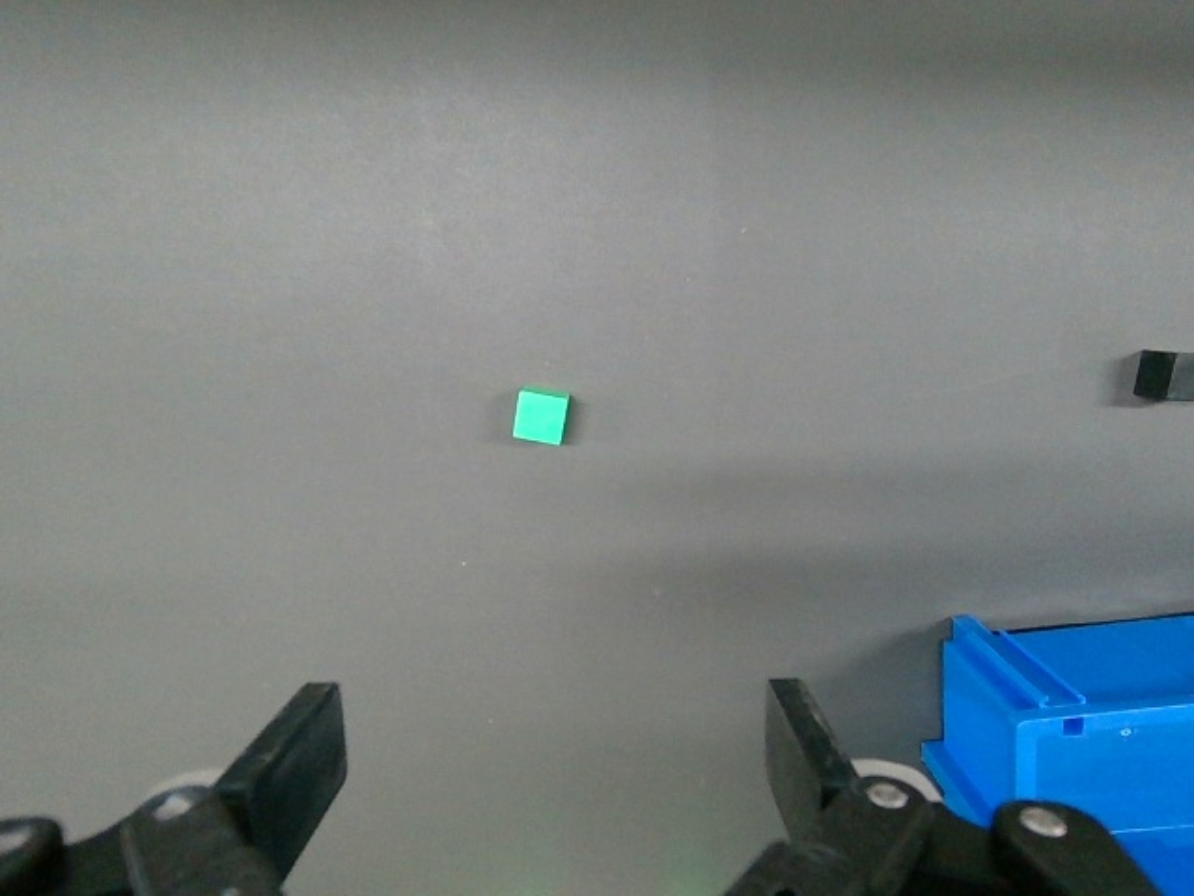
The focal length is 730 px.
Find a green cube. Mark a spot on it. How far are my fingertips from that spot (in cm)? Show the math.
Where the fingertips would meet: at (557, 729), depth ~ 16.4 cm
Green cube: at (541, 415), depth ~ 55.7 cm
Ahead = object depth - fingertip depth = 55.7 - 16.4 = 39.3 cm
Right of the fingertips ~ -3.6 cm
Down from the fingertips ~ -9.4 cm
Distance = sqrt(ahead**2 + right**2 + down**2) = sqrt(39.3**2 + (-3.6)**2 + (-9.4)**2) = 40.6 cm
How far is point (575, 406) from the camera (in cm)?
56.6
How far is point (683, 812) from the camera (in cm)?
63.5
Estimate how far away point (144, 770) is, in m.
0.63
